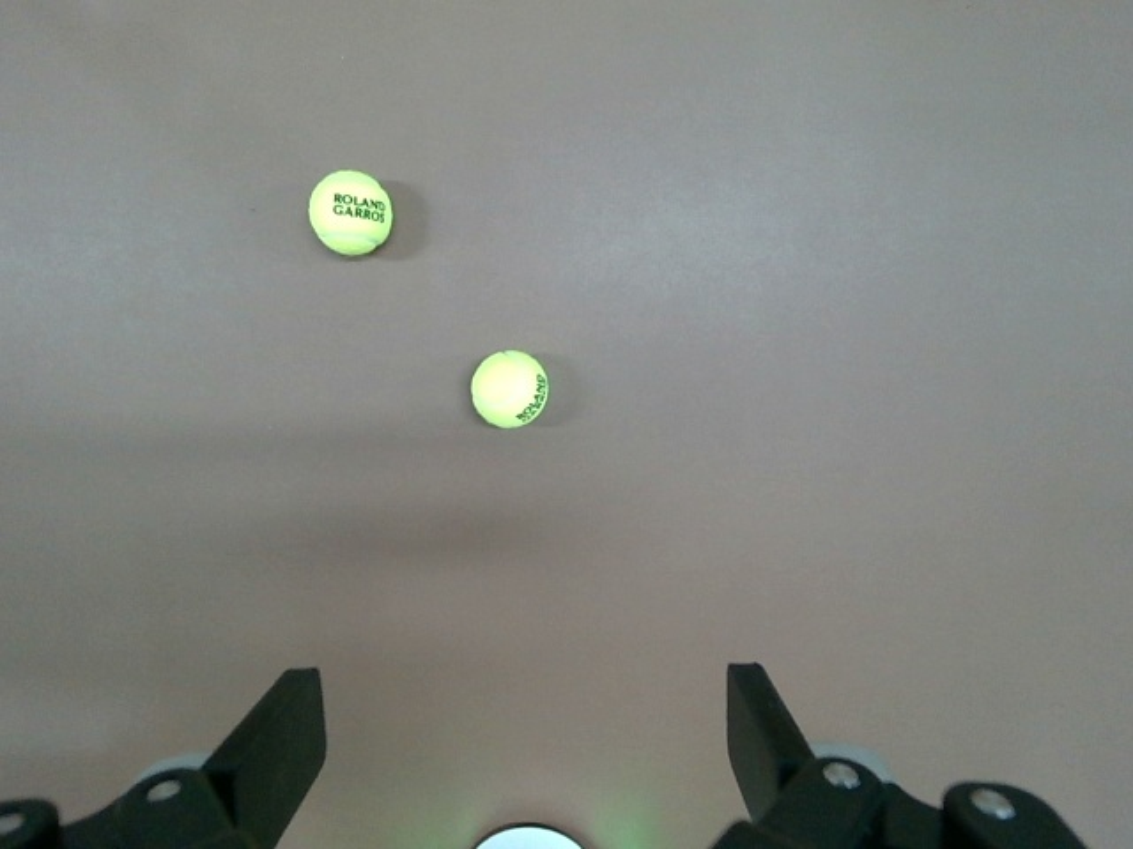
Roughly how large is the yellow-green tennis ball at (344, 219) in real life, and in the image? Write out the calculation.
Actual size ≈ 6.6 cm
Opposite edges: (323, 241), (379, 185)
Size in the image = √((379 - 323)² + (241 - 185)²) = 79 px
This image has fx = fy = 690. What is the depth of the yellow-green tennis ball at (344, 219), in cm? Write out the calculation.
Distance = focal length × actual size / size in the image = 690 × 6.6 / 79 = 57.6 cm
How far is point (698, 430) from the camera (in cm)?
64.4
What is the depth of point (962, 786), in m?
0.10
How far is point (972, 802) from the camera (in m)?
0.10
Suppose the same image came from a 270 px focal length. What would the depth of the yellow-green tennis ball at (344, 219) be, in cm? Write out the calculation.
Distance = focal length × actual size / size in the image = 270 × 6.6 / 79 = 22.6 cm
